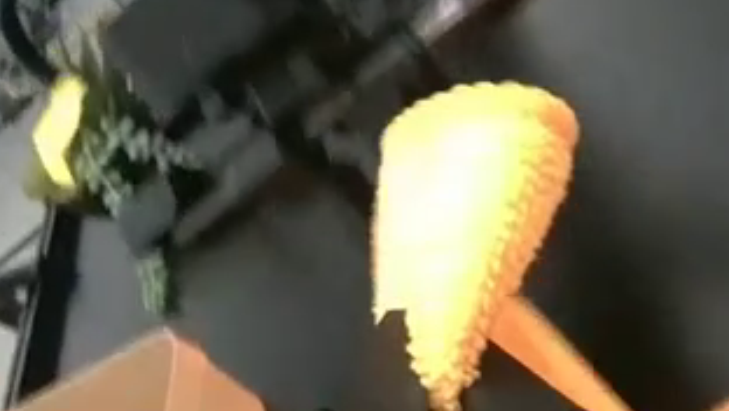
extra depth of the point at column 24, row 384 over the point at column 183, row 12 - 13 inches
the point at column 183, row 12 to the point at column 24, row 384 straight line - 17 inches
camera-to-point at column 358, row 64 distance - 10 inches
true distance the point at column 372, row 64 to the point at column 545, row 398 - 7 inches
depth reading for the point at column 372, row 64 - 10 inches
